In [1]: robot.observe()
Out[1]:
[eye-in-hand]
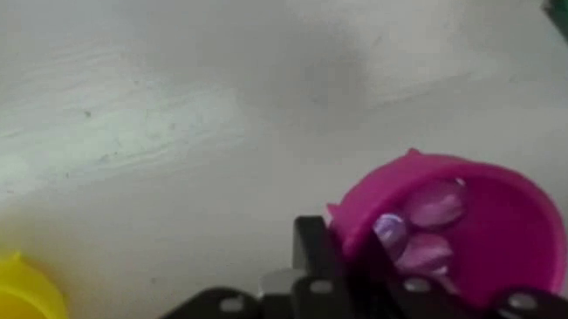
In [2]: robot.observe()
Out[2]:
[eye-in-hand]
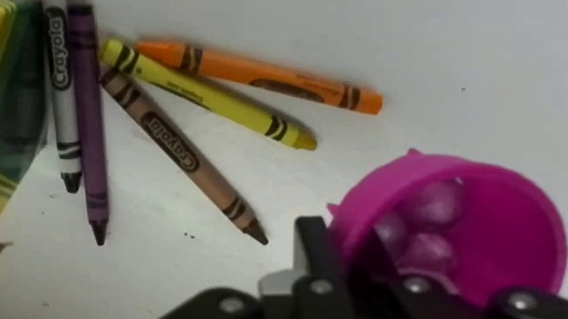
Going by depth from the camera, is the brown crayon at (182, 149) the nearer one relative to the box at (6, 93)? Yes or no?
No
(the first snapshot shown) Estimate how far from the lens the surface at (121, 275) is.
0.261 m
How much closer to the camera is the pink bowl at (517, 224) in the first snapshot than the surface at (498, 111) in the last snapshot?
0.081 m
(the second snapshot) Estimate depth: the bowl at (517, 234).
0.172 m
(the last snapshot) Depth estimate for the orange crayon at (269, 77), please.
0.233 m
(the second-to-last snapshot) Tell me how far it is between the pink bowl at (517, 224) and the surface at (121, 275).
0.158 m
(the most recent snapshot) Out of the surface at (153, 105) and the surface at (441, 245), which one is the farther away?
The surface at (153, 105)
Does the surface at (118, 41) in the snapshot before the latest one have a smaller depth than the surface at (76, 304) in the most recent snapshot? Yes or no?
Yes
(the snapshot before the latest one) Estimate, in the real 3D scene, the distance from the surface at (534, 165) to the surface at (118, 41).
0.169 m
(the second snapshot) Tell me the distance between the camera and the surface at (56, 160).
0.239 m
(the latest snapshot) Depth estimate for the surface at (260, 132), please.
0.240 m
